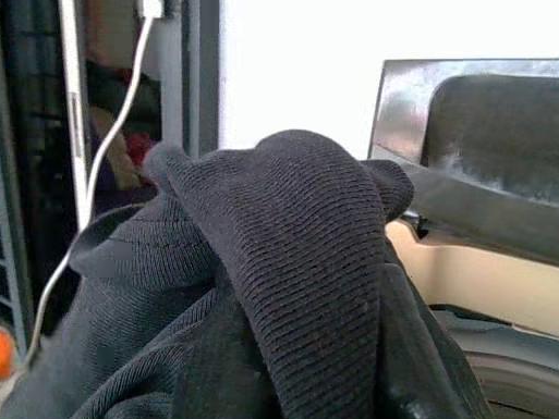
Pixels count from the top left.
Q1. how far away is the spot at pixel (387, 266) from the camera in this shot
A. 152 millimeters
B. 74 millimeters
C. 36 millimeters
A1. B

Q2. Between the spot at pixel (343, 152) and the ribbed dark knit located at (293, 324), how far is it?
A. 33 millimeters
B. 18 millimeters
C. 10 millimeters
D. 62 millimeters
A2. A

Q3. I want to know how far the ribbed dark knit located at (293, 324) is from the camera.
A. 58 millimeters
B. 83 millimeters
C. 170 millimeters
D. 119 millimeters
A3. A

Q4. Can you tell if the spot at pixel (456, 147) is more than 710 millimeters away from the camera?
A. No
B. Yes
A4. A

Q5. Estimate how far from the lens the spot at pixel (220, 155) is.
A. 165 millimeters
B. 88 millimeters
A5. B

